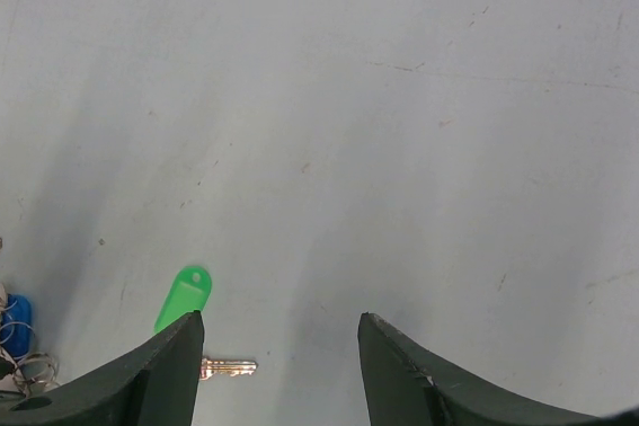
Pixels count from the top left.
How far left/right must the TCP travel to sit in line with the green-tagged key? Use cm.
Left by 5.2 cm
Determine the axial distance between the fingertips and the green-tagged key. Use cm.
~6.8 cm
